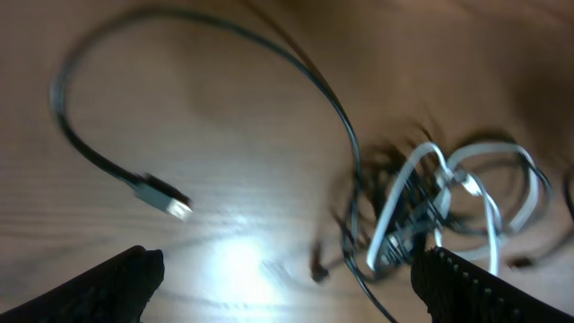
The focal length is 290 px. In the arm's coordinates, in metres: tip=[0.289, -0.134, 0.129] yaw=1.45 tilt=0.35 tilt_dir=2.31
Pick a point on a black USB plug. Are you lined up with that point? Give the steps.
Black USB plug: pixel (156, 192)
Going straight down, the gripper lands at: (246, 170)
Error right in the image ≈ -0.067 m
Error up in the image ≈ -0.013 m
Image right, in the arm's axes = (cos(yaw), sin(yaw)) = (cos(1.45), sin(1.45)) = (0.121, 0.993)
Image up, in the arm's axes = (-sin(yaw), cos(yaw)) = (-0.993, 0.121)
Move = error right * image right + error up * image up = -0.067 * (0.121, 0.993) + (-0.013) * (-0.993, 0.121) = (0.005, -0.068) m
Goal = tip + move = (0.289, -0.134) + (0.005, -0.068) = (0.294, -0.202) m
Distance to move = sqrt(0.005^2 + (-0.068)^2) = 0.068 m
Lined up (within 0.02 m)? 0.068 >= 0.02, so no
